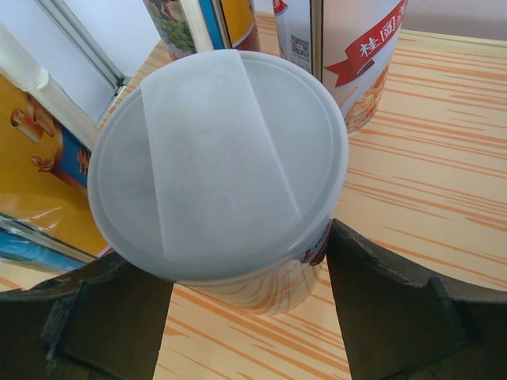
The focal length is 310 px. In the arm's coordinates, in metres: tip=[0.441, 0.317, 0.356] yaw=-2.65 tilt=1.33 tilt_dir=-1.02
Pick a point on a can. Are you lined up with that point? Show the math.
Can: pixel (191, 27)
Where the gripper would land if lowered vertically: (252, 224)
Offset right in the picture ≈ -0.027 m
Offset up in the picture ≈ 0.103 m
Picture right, in the arm's axes = (cos(yaw), sin(yaw)) = (cos(-2.65), sin(-2.65)) = (-0.882, -0.472)
Picture up, in the arm's axes = (-sin(yaw), cos(yaw)) = (0.472, -0.882)
Move = offset right × picture right + offset up × picture up = -0.027 × (-0.882, -0.472) + 0.103 × (0.472, -0.882) = (0.072, -0.078) m
New position = tip + move = (0.441, 0.317) + (0.072, -0.078) = (0.513, 0.239) m
Length of the move = √(0.072² + (-0.078)²) = 0.106 m
Lined up (within 0.02 m)? 0.106 ≥ 0.02, so no
